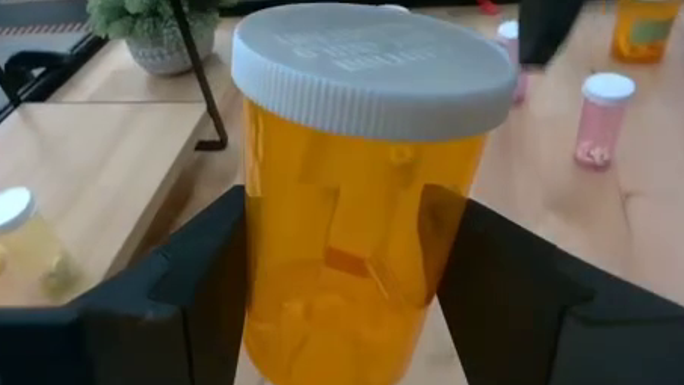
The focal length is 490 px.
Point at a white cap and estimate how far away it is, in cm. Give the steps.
Location: (367, 73)
Edge pixels: (233, 54), (512, 90)
Size in pixels = sqrt((512 - 233)**2 + (90 - 54)**2) = 281 px
Physical size ~ 3.9 cm
Distance = focal length * physical size / size in pixels = 490 * 3.9 / 281 = 6.8 cm
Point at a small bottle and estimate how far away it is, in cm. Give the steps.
Location: (609, 86)
Edge pixels: (583, 164), (613, 72)
Size in pixels = sqrt((613 - 583)**2 + (164 - 72)**2) = 97 px
Physical size ~ 6.3 cm
Distance = focal length * physical size / size in pixels = 490 * 6.3 / 97 = 31.8 cm
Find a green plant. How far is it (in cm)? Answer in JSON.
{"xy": [129, 3], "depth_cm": 44.9}
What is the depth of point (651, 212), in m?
0.287
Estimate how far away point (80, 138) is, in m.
0.387
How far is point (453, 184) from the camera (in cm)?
7.1
